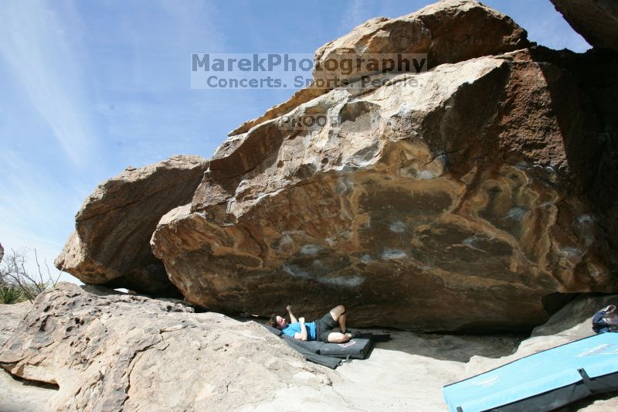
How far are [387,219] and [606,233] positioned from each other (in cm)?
169

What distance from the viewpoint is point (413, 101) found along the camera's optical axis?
359cm

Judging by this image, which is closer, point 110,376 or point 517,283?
point 110,376

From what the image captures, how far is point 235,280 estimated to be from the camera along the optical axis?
5672mm

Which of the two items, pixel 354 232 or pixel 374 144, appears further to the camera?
pixel 354 232

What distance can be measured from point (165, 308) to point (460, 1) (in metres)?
4.38

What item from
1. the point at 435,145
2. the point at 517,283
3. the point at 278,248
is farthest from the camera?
the point at 278,248

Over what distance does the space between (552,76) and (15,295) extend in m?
10.2

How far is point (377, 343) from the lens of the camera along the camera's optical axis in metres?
4.87

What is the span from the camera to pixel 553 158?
11.2 feet

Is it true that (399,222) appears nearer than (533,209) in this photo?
No

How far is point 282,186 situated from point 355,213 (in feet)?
2.36

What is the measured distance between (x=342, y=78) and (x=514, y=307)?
2653 mm

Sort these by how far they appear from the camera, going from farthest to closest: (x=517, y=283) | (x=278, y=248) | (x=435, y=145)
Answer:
1. (x=278, y=248)
2. (x=517, y=283)
3. (x=435, y=145)

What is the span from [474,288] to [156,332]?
2.88 meters

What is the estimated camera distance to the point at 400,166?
3.76m

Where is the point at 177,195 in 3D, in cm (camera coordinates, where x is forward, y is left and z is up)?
(688, 190, 15)

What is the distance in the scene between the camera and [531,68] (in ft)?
11.5

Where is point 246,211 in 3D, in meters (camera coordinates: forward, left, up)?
(4.72, 0.62, -0.05)

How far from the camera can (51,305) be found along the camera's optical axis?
5.19 metres

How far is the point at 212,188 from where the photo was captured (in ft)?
16.2

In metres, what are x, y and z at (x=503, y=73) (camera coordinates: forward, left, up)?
(3.49, -1.42, 0.97)

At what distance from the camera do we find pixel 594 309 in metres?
3.64
